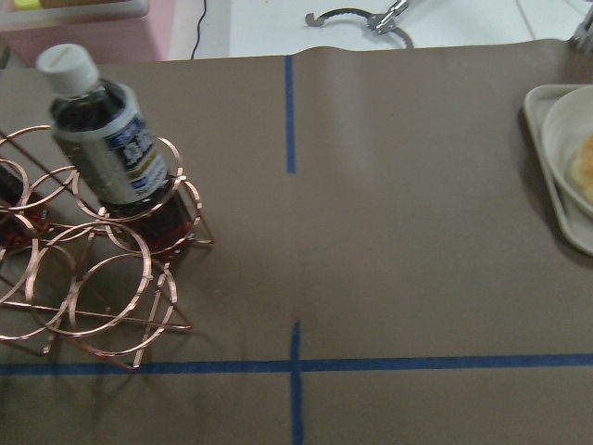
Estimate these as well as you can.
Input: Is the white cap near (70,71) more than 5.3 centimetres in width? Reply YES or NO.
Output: NO
